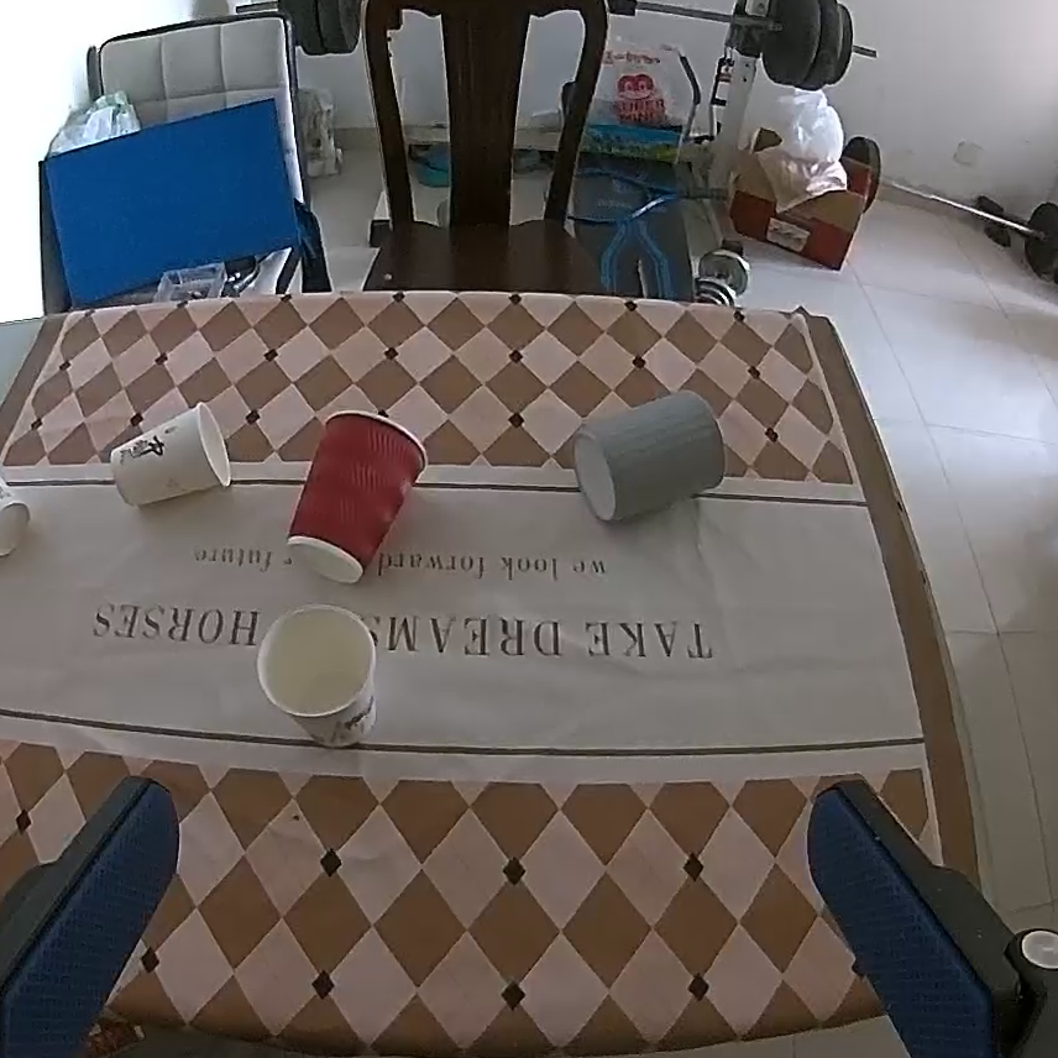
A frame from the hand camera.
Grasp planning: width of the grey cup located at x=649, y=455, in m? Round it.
0.08

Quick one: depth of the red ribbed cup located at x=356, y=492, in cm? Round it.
55

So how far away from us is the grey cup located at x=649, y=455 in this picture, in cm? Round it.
57

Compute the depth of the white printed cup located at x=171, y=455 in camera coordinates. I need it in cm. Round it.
58

